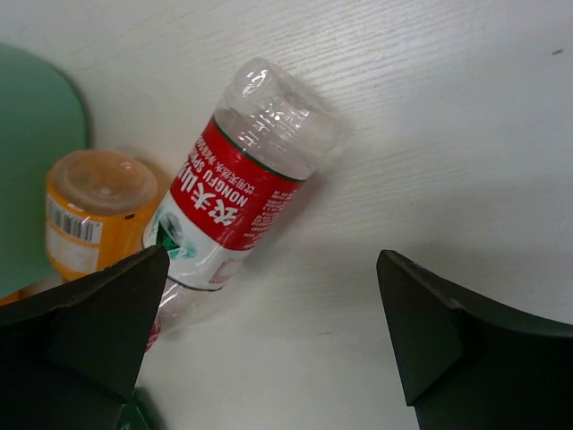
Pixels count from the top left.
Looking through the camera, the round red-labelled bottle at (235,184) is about 17.8 centimetres away.
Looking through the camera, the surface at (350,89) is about 20.3 centimetres away.
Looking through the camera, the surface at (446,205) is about 20.3 centimetres away.
